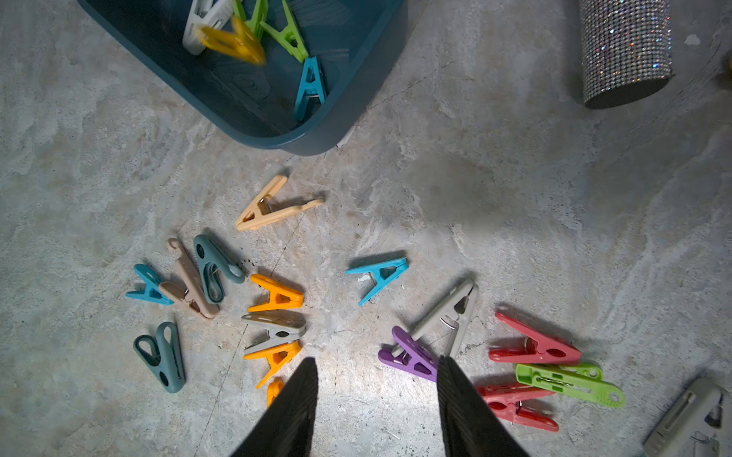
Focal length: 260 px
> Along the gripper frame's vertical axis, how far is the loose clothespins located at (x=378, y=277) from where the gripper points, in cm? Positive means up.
-3
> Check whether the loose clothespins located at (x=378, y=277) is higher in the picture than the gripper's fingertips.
yes
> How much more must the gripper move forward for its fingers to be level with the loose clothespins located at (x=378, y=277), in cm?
10
